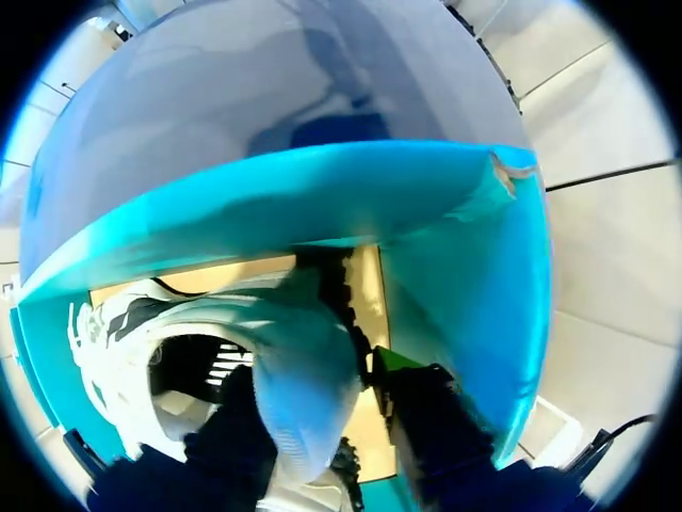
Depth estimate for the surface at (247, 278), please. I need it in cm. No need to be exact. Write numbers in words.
Sixteen centimetres.
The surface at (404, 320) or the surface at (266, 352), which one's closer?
The surface at (266, 352).
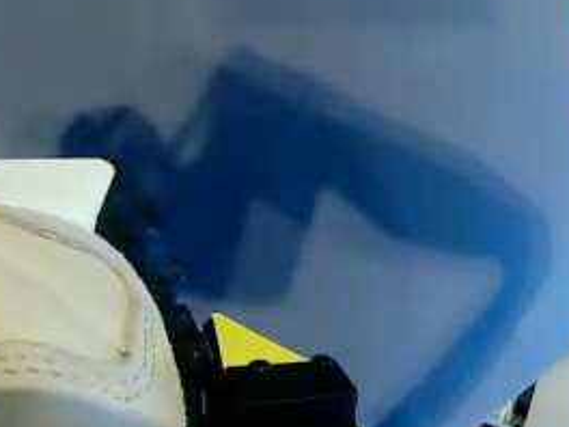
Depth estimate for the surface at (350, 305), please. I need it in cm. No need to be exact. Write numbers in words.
Forty centimetres.
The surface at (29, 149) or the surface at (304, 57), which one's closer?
The surface at (29, 149).
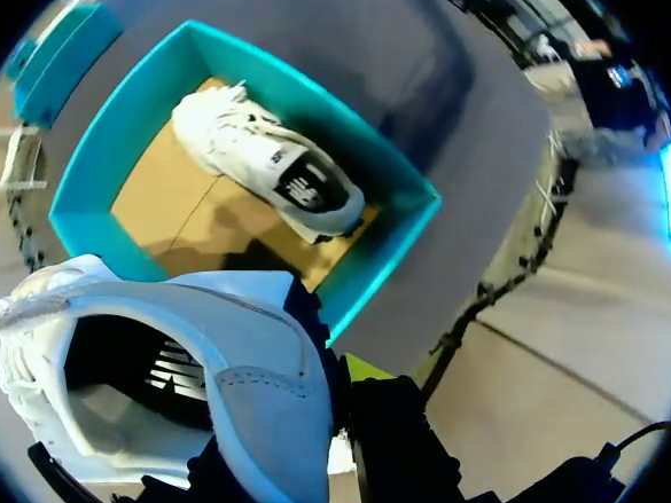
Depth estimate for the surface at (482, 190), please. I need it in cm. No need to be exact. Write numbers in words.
Thirty-nine centimetres.
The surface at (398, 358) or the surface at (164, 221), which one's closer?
The surface at (164, 221).
